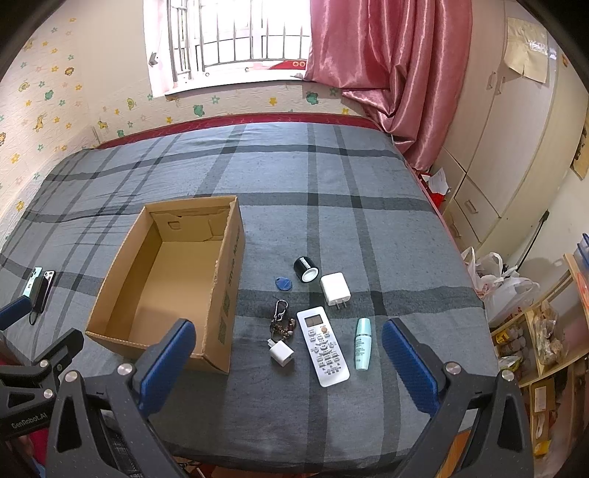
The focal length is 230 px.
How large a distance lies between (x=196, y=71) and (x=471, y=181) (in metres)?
2.125

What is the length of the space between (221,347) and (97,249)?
51.1cm

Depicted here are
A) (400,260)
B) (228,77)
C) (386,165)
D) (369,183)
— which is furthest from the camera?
(228,77)

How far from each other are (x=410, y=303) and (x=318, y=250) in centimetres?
21.5

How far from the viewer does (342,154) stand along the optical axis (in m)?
0.740

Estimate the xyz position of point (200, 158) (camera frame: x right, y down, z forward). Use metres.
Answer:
(-0.332, -0.353, 0.732)

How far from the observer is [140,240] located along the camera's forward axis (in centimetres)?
38.4

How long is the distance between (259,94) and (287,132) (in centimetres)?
52.8

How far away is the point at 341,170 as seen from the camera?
671 millimetres

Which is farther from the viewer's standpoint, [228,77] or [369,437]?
[228,77]

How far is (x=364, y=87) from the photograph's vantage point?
94.5 cm

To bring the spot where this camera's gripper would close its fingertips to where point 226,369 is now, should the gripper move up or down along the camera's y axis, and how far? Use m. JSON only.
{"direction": "down", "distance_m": 0.134}

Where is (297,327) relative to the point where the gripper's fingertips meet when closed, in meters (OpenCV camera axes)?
(0.009, 0.084, 0.237)

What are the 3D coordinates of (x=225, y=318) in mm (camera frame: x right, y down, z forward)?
(-95, 92, 312)

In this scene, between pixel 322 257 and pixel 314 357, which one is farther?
pixel 322 257

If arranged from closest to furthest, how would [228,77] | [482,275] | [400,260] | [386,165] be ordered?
[400,260]
[386,165]
[482,275]
[228,77]

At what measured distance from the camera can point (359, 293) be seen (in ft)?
1.315

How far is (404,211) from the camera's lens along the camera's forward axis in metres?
0.544

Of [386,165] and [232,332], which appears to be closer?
[232,332]

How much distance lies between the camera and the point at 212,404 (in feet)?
0.900

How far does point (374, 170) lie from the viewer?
67.5cm

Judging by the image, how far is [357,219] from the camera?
20.84 inches

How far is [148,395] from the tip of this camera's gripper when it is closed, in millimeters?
89

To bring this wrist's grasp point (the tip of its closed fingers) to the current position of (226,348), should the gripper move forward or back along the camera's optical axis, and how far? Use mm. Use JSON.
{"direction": "forward", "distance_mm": 181}

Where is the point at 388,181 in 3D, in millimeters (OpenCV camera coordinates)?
(302, -229, 633)

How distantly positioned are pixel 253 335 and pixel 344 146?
0.734 metres

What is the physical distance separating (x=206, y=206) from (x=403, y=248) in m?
0.426
